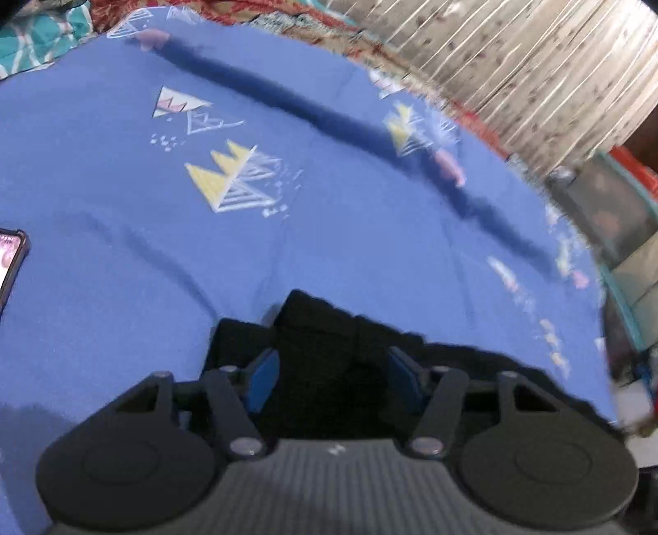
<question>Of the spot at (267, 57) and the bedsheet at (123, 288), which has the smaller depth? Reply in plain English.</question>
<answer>From the camera's viewpoint, the closer of the spot at (267, 57) and the bedsheet at (123, 288) is the bedsheet at (123, 288).</answer>
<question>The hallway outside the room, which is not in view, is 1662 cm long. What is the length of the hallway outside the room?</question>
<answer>1662 cm</answer>
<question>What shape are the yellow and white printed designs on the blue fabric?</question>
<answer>Mostly triangles</answer>
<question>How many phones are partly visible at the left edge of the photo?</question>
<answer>One</answer>
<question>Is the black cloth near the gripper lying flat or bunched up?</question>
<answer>The black cloth is bunched up.</answer>
